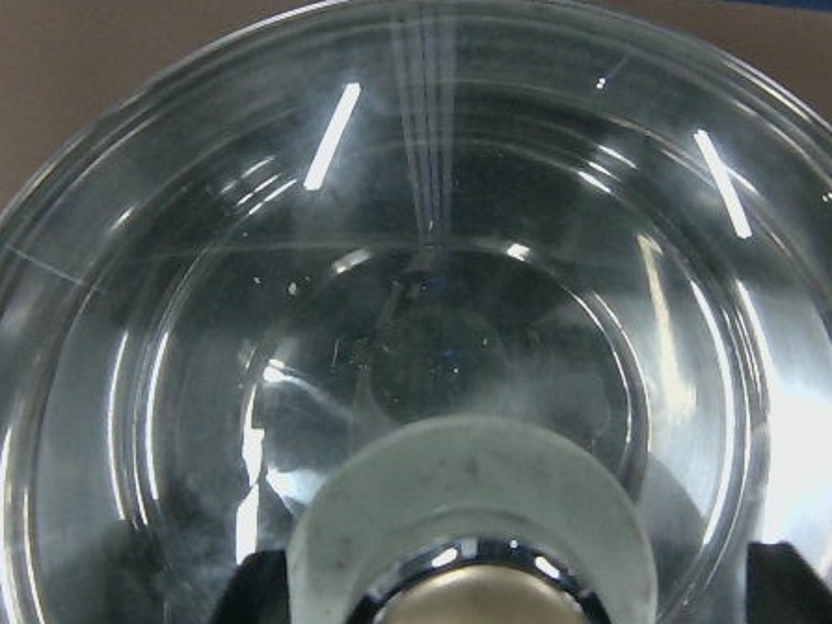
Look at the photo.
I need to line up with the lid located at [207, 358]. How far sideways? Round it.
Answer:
8 centimetres to the left.
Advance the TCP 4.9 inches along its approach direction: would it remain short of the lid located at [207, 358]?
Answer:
No.
